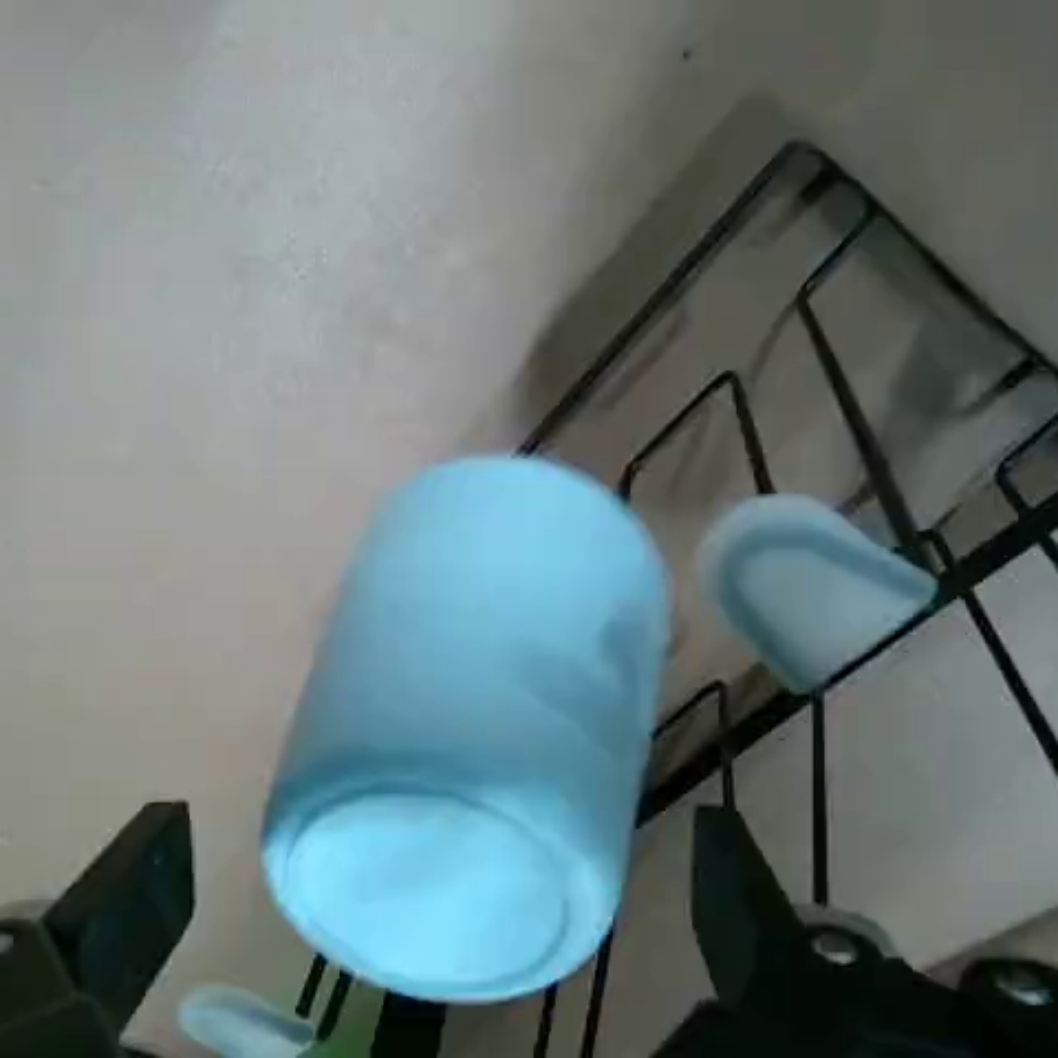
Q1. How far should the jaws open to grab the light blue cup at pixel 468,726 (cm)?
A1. It measures about 5.9 centimetres.

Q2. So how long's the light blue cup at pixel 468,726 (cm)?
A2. Around 9.7 centimetres, longest side.

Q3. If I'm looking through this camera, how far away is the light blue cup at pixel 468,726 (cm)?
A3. The light blue cup at pixel 468,726 sits about 12.6 centimetres away.

